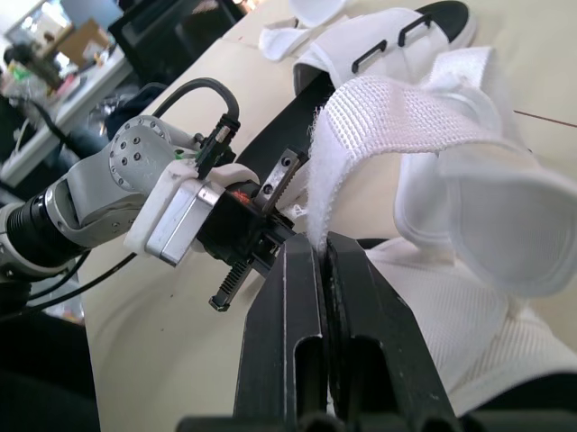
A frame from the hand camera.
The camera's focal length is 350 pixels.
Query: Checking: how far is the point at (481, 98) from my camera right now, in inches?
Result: 5.5 in.
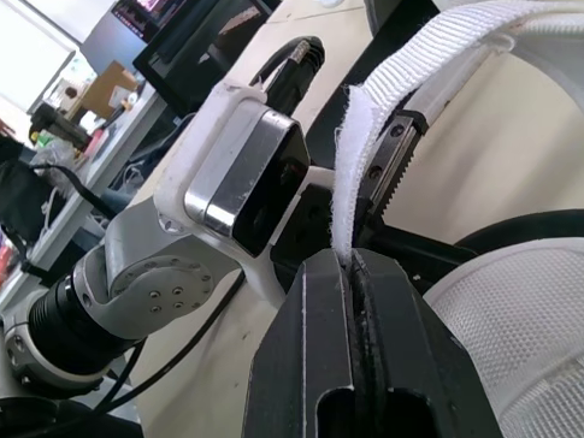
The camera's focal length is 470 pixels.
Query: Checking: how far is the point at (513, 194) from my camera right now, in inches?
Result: 7.7 in.
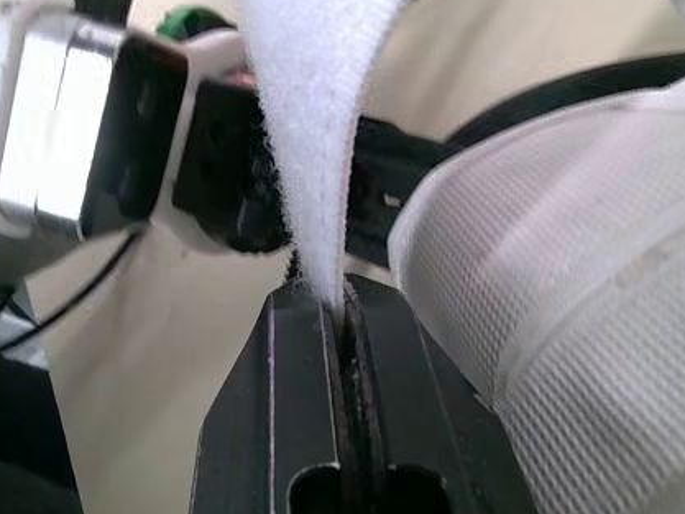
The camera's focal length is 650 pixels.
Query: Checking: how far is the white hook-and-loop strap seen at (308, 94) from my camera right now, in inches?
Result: 2.9 in.
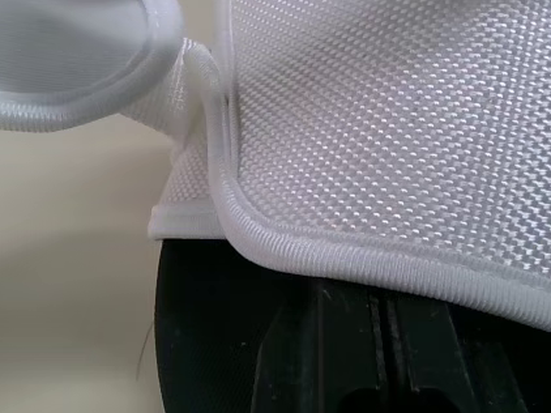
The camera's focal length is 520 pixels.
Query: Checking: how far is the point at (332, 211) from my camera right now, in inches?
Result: 2.9 in.
